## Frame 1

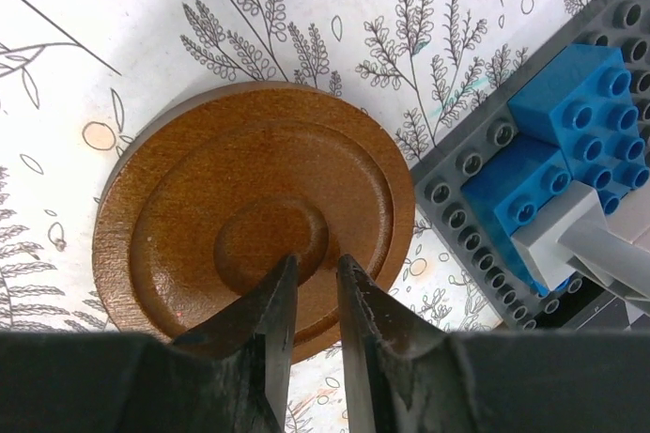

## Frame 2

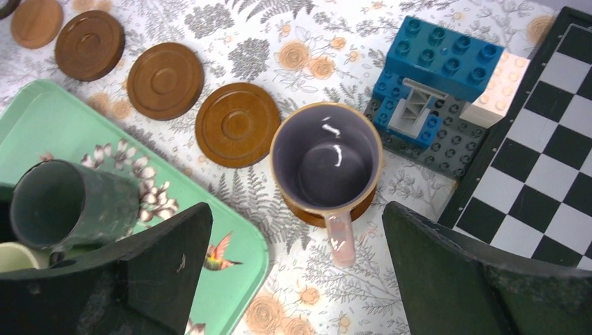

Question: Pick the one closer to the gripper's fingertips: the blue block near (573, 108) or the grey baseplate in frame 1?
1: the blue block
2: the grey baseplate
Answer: 1: the blue block

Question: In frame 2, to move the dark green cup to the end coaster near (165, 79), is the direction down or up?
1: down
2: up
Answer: 2: up

